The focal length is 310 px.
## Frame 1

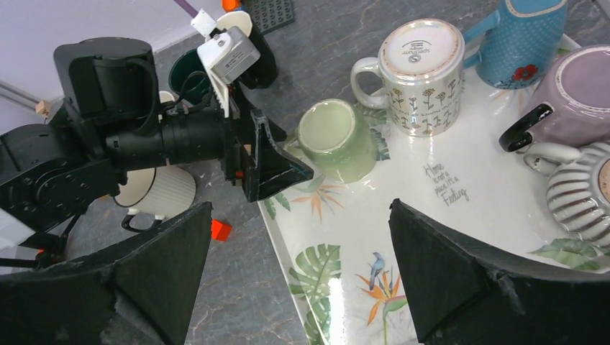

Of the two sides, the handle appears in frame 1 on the right.
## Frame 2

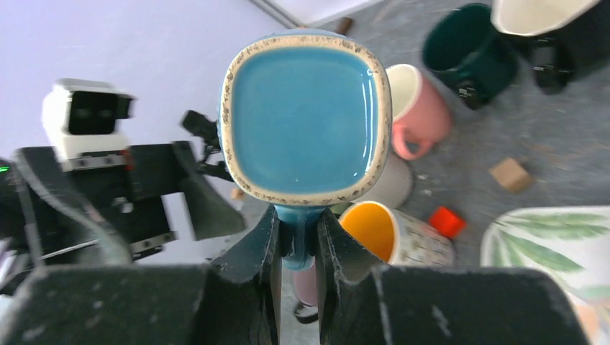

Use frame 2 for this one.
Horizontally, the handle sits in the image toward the right.
